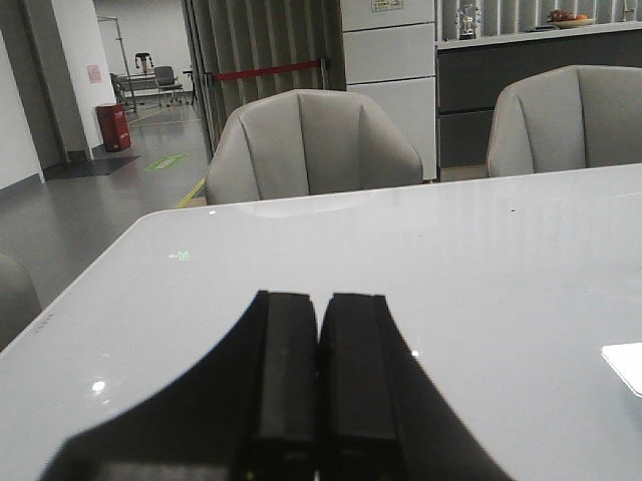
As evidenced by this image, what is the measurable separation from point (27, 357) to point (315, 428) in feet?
1.699

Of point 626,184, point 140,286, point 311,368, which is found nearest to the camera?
point 311,368

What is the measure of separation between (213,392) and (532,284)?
513mm

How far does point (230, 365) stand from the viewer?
0.082 meters

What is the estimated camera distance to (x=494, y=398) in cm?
37.0

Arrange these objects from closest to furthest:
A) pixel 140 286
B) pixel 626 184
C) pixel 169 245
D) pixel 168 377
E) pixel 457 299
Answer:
pixel 168 377 < pixel 457 299 < pixel 140 286 < pixel 169 245 < pixel 626 184

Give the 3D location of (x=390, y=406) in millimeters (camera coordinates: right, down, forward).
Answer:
(11, 29, 76)

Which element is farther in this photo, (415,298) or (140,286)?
(140,286)

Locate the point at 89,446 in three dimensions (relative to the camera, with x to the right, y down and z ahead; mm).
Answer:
(-29, 28, 61)

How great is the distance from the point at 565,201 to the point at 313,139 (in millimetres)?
600

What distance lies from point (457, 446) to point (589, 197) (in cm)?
79.0

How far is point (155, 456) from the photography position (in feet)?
0.199

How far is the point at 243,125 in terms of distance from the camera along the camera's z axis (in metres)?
1.138

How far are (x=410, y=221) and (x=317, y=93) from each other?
57.2cm

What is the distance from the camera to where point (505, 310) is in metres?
0.483

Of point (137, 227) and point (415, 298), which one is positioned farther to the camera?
point (137, 227)

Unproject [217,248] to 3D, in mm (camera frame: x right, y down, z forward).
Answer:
(-152, 43, 713)

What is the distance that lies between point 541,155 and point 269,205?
0.597 m

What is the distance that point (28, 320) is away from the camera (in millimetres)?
681

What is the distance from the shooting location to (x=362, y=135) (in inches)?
44.95

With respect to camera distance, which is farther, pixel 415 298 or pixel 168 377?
pixel 415 298

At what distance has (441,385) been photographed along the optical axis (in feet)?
1.279

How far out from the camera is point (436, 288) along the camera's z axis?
53.8 centimetres
